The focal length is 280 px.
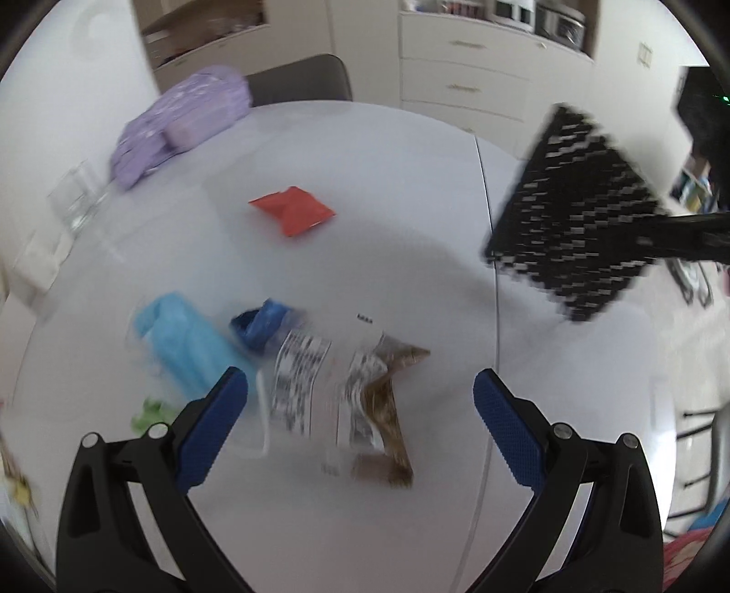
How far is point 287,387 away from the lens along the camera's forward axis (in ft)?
0.463

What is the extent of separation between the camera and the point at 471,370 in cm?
18.4

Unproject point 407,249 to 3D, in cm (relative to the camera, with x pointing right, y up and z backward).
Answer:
(4.2, 4.3, -24.4)

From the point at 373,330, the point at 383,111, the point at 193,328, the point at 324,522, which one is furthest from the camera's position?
the point at 383,111

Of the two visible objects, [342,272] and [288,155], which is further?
[288,155]

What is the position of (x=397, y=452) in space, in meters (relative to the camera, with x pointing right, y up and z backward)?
(0.022, -0.091, -0.146)

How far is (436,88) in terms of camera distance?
1301 millimetres

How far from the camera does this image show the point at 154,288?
244 mm

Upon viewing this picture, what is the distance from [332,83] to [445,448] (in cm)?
63.8

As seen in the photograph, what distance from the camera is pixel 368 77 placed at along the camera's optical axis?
52.40 inches

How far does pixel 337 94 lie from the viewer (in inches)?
18.55

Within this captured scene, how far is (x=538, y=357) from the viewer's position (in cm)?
18.2

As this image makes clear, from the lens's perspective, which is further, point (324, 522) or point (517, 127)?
point (517, 127)

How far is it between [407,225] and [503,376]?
16.0 centimetres

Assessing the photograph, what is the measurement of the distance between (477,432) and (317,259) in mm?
189

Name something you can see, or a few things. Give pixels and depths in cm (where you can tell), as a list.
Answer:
- white table (411,192): 28.6 cm
- wrappers (347,402): 13.9 cm
- black mesh (575,215)

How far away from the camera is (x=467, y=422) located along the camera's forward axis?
0.542ft

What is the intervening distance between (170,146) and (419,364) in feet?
1.837
